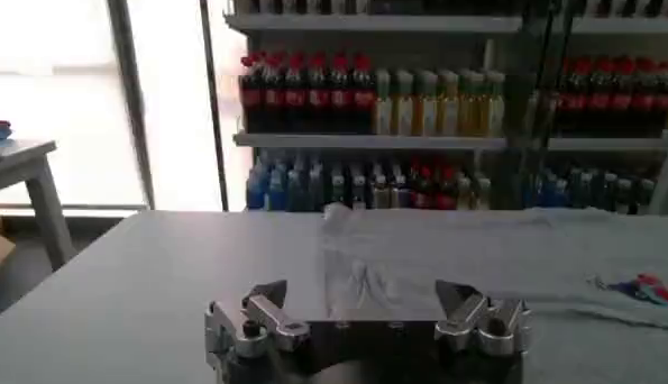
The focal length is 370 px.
In the real scene, the surface at 334,157 and the surface at 572,66 are separated by thirty-four inches, point to point.
The camera sees the surface at 163,325 at a depth of twelve inches.
The distance between the lens and the surface at 572,66 is forty-seven inches.
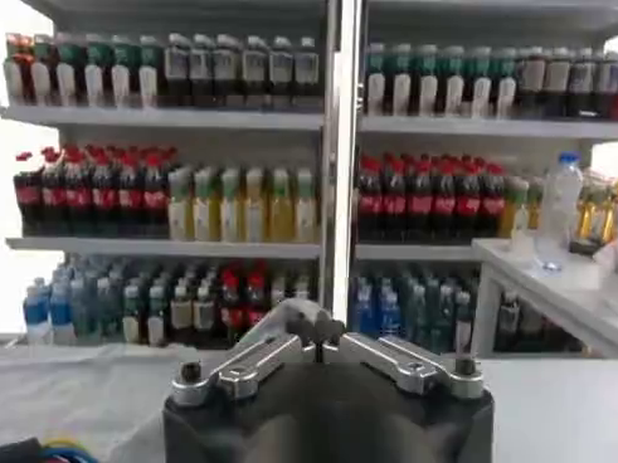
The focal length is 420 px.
In the real scene, the surface at 213,219 and the surface at 74,54 are separated by twenty-three inches, point to point.
The camera sees the surface at 111,150 at a depth of fifty-two inches.
The distance between the lens and the surface at 74,54 is forty-four inches.
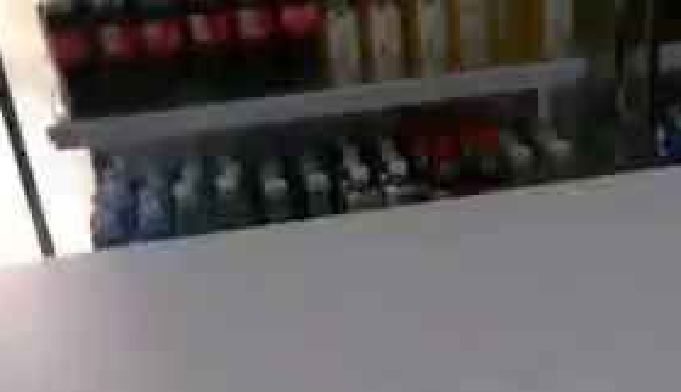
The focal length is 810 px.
In the real scene, the surface at 166,356 and the surface at 536,59 are separated by forty-two inches, point to point.
The camera sees the surface at 570,273 at a depth of nineteen inches.
The distance between the lens and the surface at 536,59 is fifty-four inches.
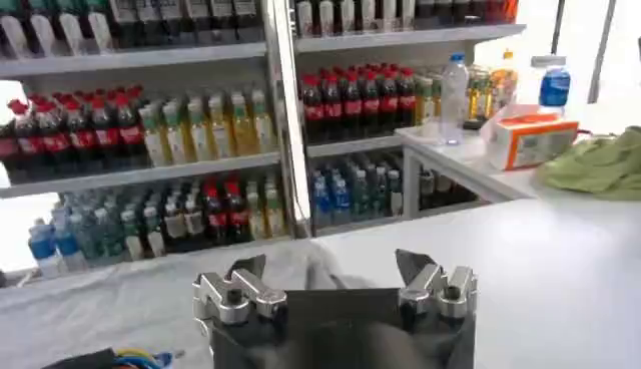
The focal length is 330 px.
In the real scene, the surface at 589,55 and the surface at 177,149 are separated by ninety-five inches, point to point.
The camera sees the surface at 310,25 at a depth of forty-four inches.
The distance between the lens and the surface at 589,55 is eighty inches.
